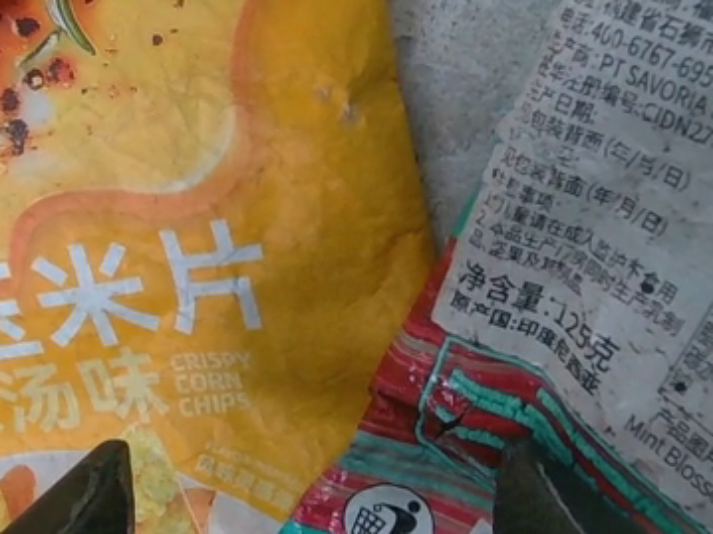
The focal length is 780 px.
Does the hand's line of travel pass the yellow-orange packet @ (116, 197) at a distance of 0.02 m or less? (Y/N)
N

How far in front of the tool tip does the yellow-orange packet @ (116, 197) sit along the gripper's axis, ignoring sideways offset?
Moving straight along its axis, the tool tip reaches the level of the yellow-orange packet @ (116, 197) after 26 mm.

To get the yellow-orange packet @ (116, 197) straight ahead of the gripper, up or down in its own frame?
For pointing at the yellow-orange packet @ (116, 197), the required vertical shift in the gripper's frame is up.

